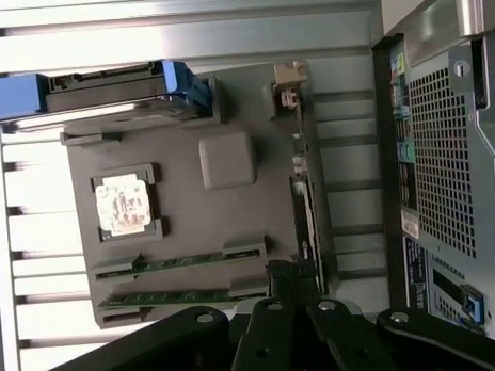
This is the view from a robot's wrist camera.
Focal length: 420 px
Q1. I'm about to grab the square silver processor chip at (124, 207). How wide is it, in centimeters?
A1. Around 4.4 cm across.

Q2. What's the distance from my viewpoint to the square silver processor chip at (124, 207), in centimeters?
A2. Its depth is about 35.0 cm.

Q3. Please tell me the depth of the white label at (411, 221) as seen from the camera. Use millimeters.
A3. Roughly 334 mm from the viewpoint.

